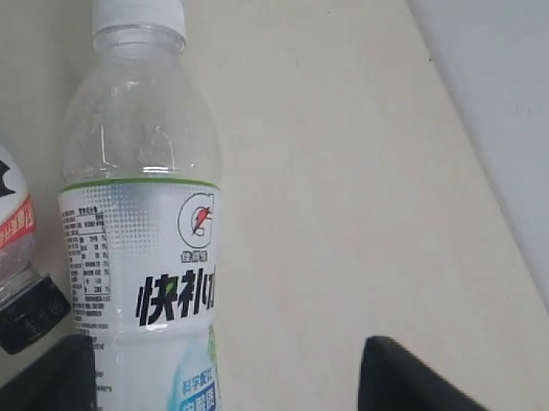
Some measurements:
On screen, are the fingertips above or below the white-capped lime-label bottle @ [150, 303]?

Below.

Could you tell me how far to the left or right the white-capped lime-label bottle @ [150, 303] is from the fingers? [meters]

0.030 m to the left.

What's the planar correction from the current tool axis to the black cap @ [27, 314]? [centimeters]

7.7 cm to the left / 2.6 cm down.

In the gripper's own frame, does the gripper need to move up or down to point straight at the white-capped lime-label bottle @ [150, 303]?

Down.

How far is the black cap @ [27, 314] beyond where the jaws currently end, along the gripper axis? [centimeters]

Approximately 7.5 cm.

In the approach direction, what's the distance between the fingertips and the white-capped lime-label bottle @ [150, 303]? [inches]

Approximately 2.8 in.

